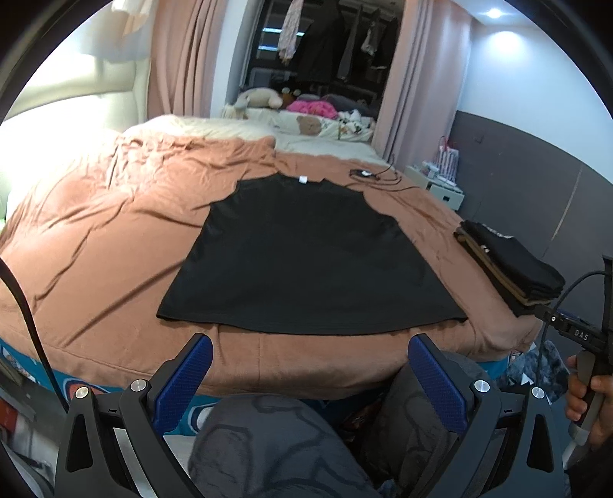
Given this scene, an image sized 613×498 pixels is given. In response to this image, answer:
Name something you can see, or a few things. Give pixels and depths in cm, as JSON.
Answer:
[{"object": "bed", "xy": [115, 237], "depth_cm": 36.1}, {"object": "black shirt", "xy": [307, 253], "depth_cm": 42.7}, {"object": "white neck label", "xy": [303, 179], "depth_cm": 74.0}]

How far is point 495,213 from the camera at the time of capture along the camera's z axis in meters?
1.274

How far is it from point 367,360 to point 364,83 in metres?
2.740

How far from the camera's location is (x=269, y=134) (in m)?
1.099

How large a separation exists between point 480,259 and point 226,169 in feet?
2.779

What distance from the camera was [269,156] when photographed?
2.723 ft

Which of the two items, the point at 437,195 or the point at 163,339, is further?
the point at 437,195

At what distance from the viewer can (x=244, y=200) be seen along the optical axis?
0.564m

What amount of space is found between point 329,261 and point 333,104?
1766 mm

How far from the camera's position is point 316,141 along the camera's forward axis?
4.590 ft

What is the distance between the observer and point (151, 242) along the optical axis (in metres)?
0.374

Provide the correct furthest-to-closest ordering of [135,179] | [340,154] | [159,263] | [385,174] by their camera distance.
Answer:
1. [340,154]
2. [385,174]
3. [135,179]
4. [159,263]

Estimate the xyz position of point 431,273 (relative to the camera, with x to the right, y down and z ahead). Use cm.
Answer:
(25.8, 1.5, 44.1)

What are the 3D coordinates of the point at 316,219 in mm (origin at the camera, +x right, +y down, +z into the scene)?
(20, -111, 548)

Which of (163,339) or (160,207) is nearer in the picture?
(163,339)

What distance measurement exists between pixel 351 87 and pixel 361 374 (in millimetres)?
2668

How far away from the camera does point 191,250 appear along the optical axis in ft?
1.218

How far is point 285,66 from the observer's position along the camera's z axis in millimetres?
1767
